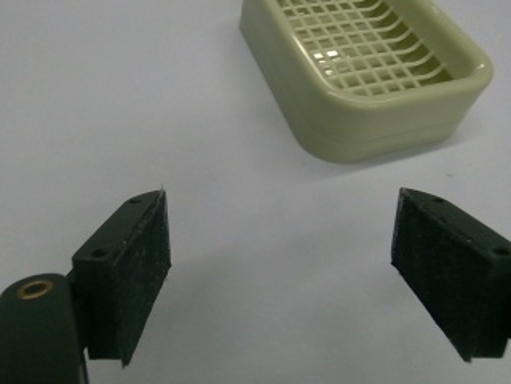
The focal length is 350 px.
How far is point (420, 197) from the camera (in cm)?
9.0
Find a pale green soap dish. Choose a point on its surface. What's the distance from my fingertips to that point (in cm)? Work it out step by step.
Where the fingertips would meet: pixel (275, 215), depth ≈ 11.4 cm
Pale green soap dish: pixel (379, 74), depth ≈ 16.8 cm
Ahead = object depth - fingertip depth = 16.8 - 11.4 = 5.4 cm
Right of the fingertips ≈ 5.5 cm
Down from the fingertips ≈ -6.5 cm
Total distance = sqrt(ahead^2 + right^2 + down^2) = sqrt(5.4^2 + 5.5^2 + (-6.5)^2) = 10.1 cm
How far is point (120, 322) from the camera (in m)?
0.069
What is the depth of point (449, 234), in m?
0.075
